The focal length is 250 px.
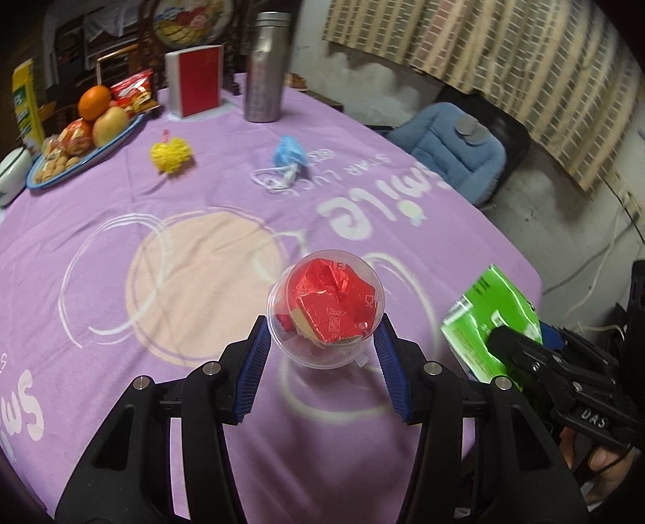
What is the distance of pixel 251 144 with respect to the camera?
33.3cm

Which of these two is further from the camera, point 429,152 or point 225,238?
point 429,152

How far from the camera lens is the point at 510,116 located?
1.784 ft

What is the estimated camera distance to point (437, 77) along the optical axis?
2.186 ft

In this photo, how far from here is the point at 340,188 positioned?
29.7 centimetres

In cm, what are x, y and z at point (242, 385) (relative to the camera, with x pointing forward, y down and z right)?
(7.2, 4.2, -2.7)

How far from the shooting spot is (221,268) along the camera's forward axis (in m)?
0.20

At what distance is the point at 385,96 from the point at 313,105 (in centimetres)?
83.2

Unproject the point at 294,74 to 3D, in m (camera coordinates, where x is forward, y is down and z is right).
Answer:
(1.226, -1.138, -0.179)

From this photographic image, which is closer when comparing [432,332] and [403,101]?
[432,332]

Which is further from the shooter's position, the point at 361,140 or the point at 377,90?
the point at 377,90

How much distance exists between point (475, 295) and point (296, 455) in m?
0.16

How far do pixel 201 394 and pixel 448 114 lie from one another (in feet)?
3.18

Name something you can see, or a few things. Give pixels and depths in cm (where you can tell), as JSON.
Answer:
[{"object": "blue face mask", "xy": [288, 155], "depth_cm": 27.0}, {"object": "clear plastic cup", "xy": [327, 306]}, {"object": "carton", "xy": [490, 319], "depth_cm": 13.1}, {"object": "blue-rimmed fruit plate", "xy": [133, 125], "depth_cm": 30.8}, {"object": "yellow pompom", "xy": [171, 155], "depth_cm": 24.5}, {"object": "red box", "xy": [200, 81], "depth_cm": 34.4}]

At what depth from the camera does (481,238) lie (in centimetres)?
29.0

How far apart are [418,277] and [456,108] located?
796 millimetres

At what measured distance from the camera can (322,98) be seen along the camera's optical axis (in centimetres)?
127.0

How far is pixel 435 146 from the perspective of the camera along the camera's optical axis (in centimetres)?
78.4
